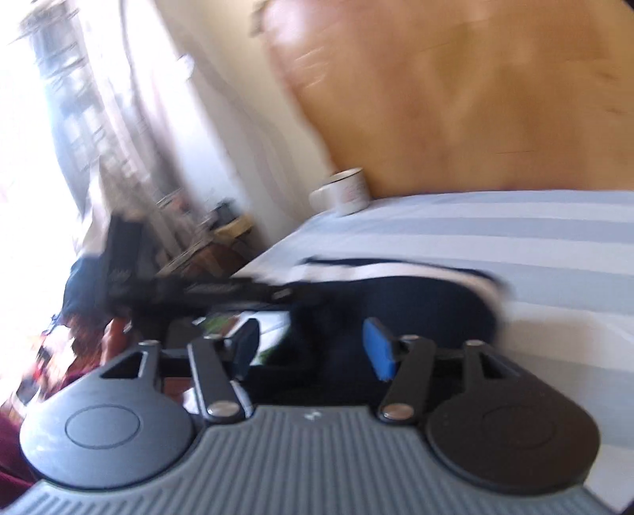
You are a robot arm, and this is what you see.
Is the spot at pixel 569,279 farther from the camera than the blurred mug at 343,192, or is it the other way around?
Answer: the blurred mug at 343,192
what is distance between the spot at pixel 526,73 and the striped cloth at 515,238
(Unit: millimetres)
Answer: 255 millimetres
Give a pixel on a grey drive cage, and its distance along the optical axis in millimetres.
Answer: The camera can't see the grey drive cage from here.
